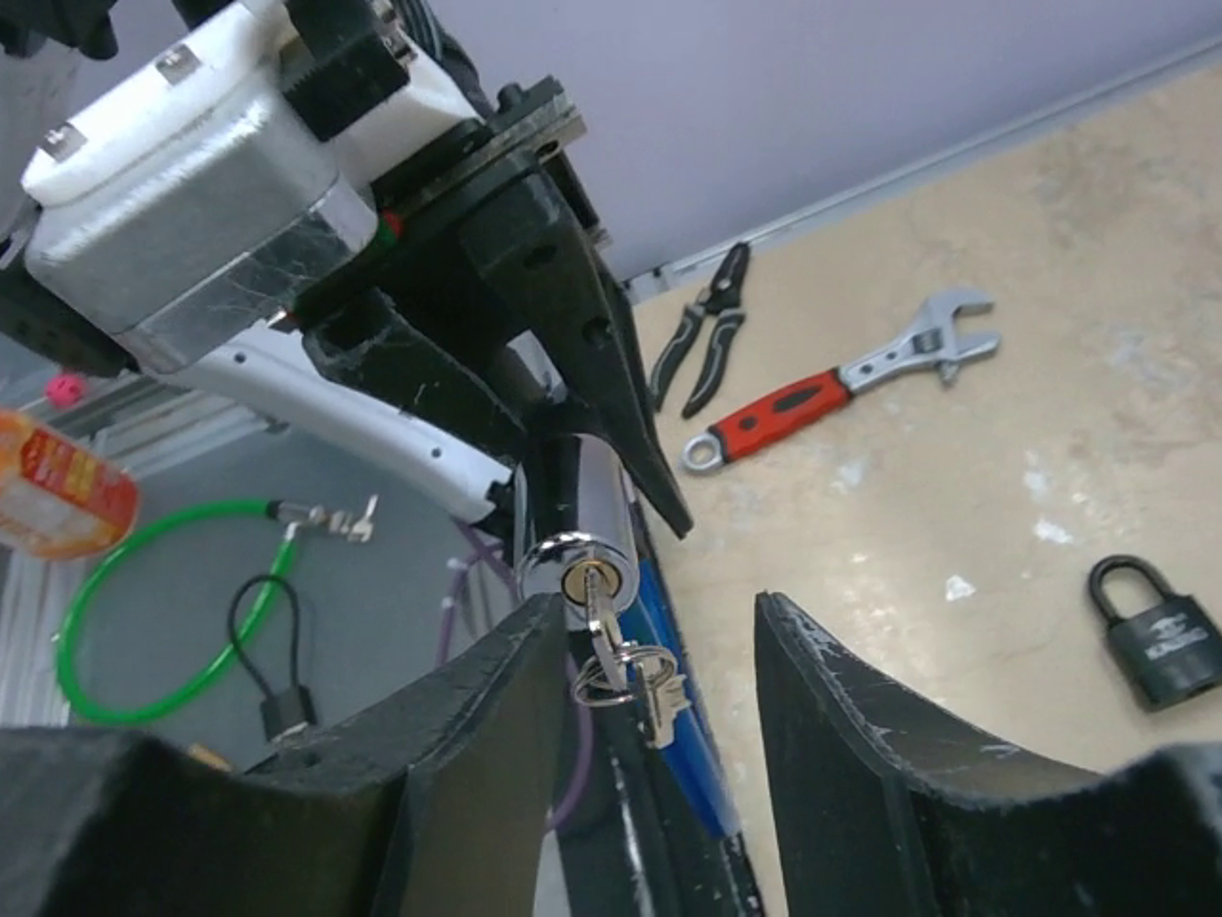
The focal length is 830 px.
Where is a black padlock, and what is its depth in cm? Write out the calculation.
Pixel: (1169, 640)
Edge pixels: (1114, 556), (1202, 693)
Span in the image = √((1202 - 1114)² + (693 - 556)²) = 163 px
Physical span ≈ 9.0 cm
Depth = focal length · physical span / span in the image = 830 · 9.0 / 163 = 45.8 cm
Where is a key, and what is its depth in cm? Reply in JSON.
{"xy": [606, 616], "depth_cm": 16.3}
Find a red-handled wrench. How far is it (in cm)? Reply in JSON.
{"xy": [835, 383], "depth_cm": 61.2}
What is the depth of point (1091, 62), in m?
0.72
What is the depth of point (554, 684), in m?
0.12
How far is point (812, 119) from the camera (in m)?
0.70
